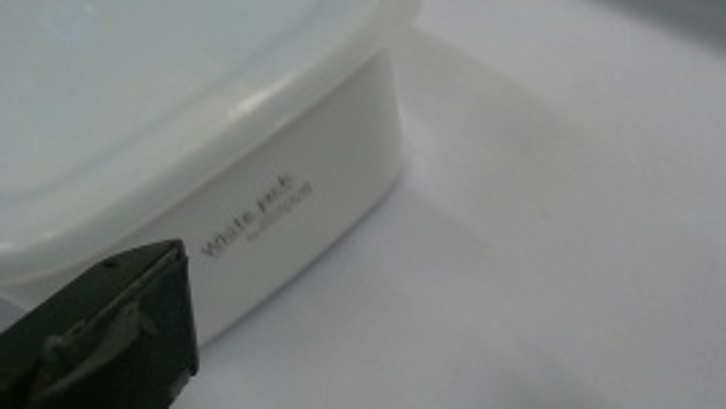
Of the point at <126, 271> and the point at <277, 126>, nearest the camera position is the point at <126, 271>.
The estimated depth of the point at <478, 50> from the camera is 213 millimeters.
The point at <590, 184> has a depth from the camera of 172 millimeters.
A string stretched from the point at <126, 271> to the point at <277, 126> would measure 54 millimeters.
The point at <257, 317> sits 167 millimeters from the camera.
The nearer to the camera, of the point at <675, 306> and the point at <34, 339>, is the point at <34, 339>.
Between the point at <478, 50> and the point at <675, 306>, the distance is 113 millimeters.
